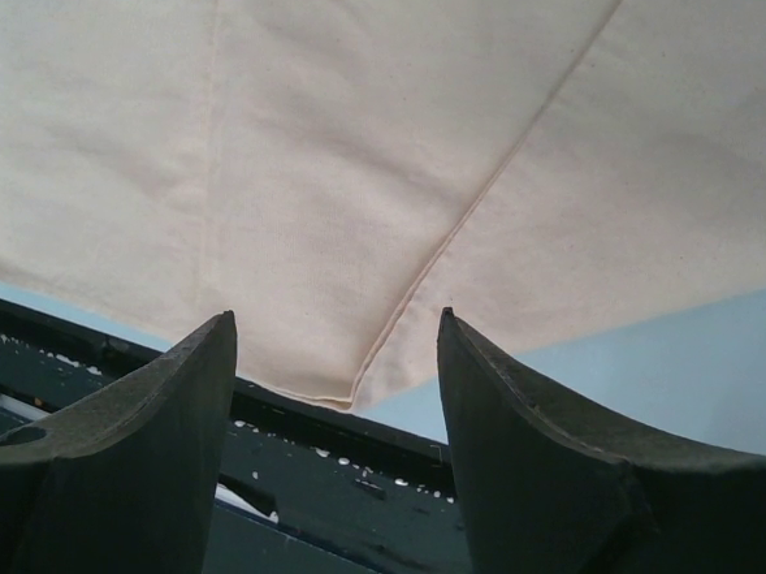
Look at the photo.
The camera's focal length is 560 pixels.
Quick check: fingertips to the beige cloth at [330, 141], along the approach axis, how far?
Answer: Approx. 13.5 centimeters.
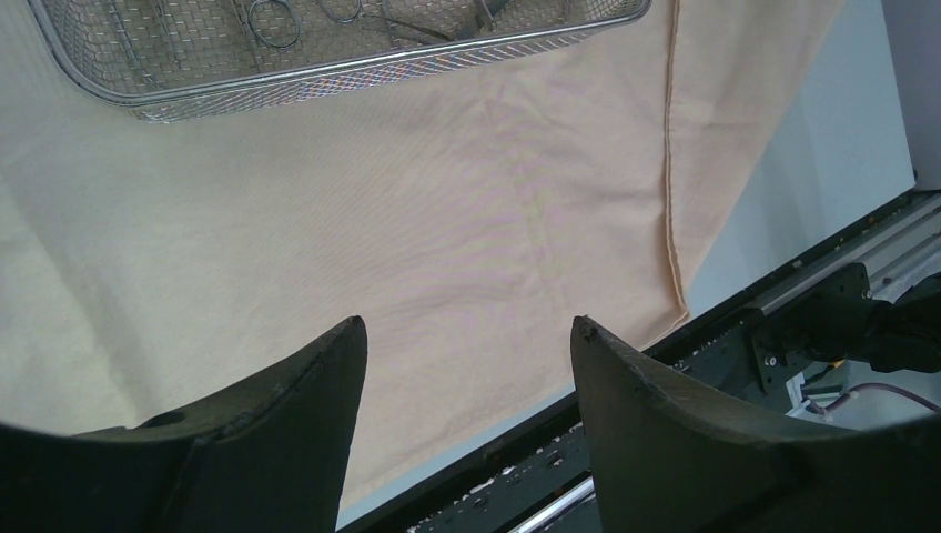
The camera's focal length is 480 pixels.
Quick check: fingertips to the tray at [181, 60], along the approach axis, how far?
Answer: Approx. 18.6 centimeters.
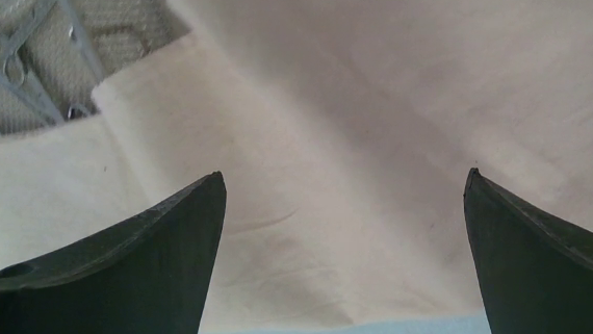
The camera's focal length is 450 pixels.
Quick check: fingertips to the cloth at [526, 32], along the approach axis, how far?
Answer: Approx. 8.1 centimeters.
